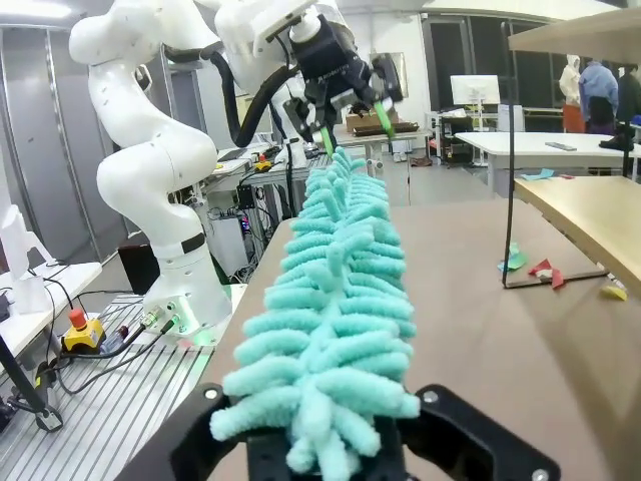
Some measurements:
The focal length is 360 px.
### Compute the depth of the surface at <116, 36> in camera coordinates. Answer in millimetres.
518

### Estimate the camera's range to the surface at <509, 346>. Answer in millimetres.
368

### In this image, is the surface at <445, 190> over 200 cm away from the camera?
yes

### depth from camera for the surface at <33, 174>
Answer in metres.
2.588

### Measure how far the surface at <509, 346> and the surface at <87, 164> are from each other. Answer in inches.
171.0

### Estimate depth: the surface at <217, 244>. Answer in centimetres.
235.3

